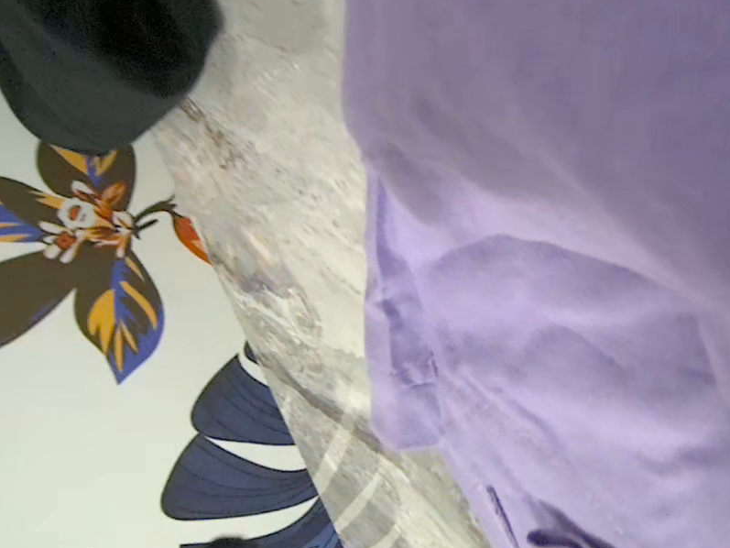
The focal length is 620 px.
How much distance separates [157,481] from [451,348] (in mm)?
287

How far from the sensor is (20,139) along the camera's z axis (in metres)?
0.34

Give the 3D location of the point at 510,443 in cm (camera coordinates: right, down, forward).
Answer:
(3.6, 3.9, 14.8)

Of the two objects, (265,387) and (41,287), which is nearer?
(41,287)

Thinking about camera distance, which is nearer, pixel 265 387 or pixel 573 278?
pixel 573 278

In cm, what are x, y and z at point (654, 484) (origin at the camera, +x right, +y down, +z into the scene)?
(5.5, 3.8, 11.1)

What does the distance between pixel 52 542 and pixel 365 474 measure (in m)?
0.18

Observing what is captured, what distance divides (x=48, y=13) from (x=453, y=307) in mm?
124

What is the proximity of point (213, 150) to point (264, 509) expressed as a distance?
254 millimetres

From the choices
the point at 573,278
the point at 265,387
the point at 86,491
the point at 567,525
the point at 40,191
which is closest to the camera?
the point at 573,278

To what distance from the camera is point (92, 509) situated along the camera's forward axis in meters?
0.38

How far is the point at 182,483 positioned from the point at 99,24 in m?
0.28

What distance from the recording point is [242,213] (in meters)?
0.25

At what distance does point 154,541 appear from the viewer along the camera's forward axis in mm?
397

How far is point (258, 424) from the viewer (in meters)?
0.42

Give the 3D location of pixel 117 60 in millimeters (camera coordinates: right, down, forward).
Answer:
(-59, -52, 179)

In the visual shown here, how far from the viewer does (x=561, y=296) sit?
111 mm

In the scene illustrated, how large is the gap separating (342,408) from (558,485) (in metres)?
0.14

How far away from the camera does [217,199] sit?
271mm

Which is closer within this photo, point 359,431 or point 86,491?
point 359,431

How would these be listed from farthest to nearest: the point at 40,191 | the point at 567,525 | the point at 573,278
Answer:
1. the point at 40,191
2. the point at 567,525
3. the point at 573,278

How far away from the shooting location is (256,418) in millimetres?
416

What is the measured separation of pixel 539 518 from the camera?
156 millimetres
